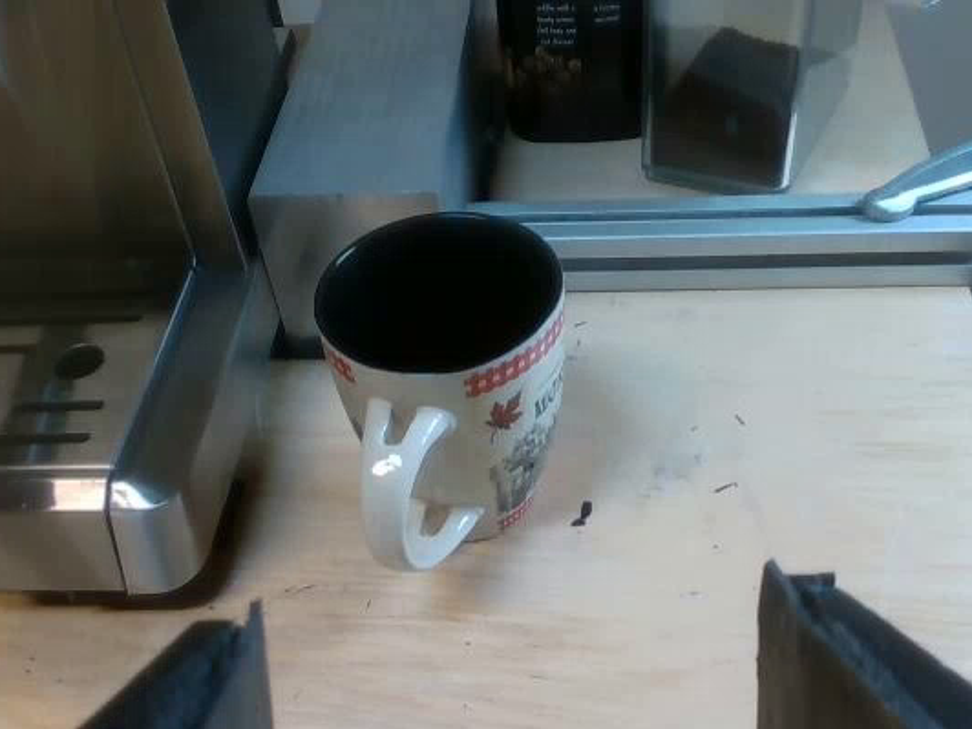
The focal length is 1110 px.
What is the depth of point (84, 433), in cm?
39.0
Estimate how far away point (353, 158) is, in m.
0.460
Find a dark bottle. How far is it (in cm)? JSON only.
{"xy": [570, 64], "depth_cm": 56.1}
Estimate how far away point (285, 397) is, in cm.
48.5
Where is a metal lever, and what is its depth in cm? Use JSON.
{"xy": [941, 178], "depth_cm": 47.9}
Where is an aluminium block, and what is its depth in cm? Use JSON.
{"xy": [357, 128], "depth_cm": 47.4}
